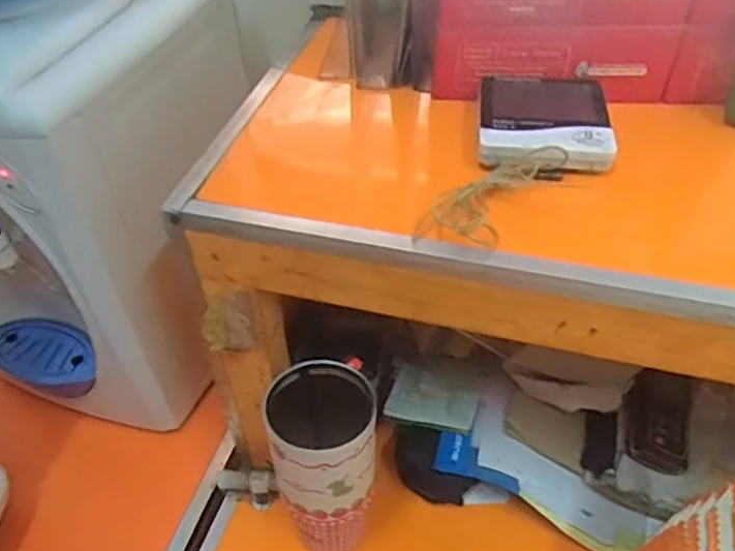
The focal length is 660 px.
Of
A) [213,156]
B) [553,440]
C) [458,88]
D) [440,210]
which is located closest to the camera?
[440,210]

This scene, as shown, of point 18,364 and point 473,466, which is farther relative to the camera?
point 18,364

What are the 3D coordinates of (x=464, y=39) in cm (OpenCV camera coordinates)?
(7.4, -18.3, 55.6)

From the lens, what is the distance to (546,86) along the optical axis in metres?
0.54

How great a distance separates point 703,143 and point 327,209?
0.32m

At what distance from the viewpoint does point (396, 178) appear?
645 millimetres

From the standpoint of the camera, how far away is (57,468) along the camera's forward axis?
737 mm

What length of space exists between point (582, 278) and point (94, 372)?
513 millimetres

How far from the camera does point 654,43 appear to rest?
20.93 inches

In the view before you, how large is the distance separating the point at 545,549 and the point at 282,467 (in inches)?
11.94

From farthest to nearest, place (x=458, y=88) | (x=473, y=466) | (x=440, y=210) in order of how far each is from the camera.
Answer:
(x=473, y=466)
(x=458, y=88)
(x=440, y=210)

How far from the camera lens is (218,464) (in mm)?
737

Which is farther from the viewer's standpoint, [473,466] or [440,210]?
[473,466]

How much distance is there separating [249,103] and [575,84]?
0.27 metres

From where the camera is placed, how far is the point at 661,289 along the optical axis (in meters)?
0.42

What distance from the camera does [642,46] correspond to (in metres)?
0.53

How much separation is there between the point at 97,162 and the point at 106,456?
37.2 cm

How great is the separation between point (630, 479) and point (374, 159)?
1.348ft

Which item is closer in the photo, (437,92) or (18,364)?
(437,92)

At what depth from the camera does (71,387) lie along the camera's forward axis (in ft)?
2.34

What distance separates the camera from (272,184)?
62.2 centimetres

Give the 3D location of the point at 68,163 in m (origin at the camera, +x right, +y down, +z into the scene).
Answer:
(-0.250, -0.092, 0.547)

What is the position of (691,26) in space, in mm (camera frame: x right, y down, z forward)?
(229, -175, 520)
